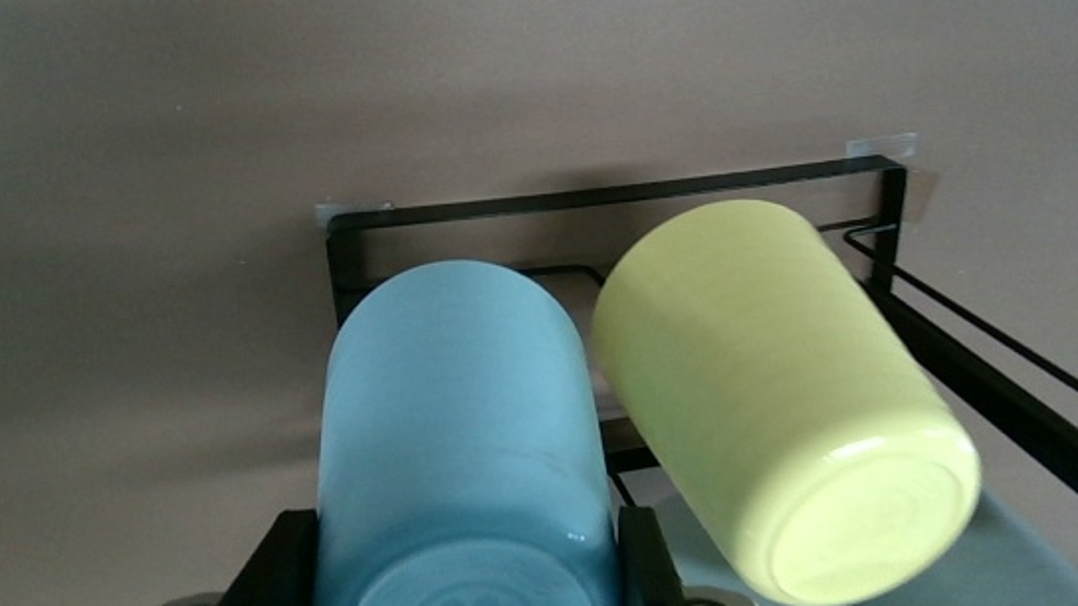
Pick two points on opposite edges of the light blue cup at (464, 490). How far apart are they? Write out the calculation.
True size ≈ 5.6 cm
Edge pixels: (320, 490), (607, 490)
Apparent size = 607 − 320 = 287 px
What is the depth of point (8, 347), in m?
0.277
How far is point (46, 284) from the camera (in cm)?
27.1
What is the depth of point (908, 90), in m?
0.310
